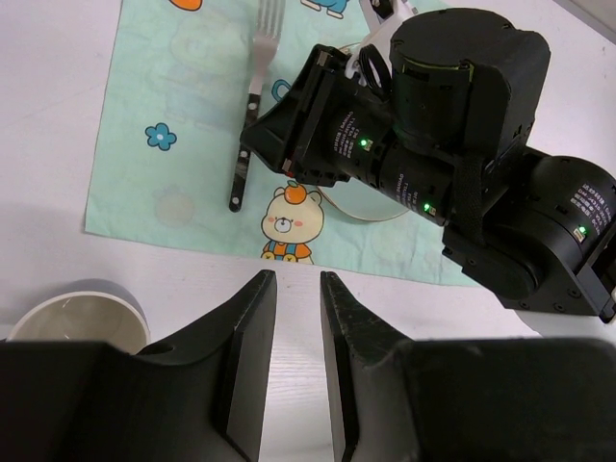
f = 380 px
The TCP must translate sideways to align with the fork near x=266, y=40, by 1.5 inches left.
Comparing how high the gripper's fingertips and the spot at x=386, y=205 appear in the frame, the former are lower.
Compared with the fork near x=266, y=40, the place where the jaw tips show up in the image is lower.
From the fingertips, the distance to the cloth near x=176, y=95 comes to 10.8 inches.
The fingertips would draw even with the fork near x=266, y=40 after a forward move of 12.4 inches.
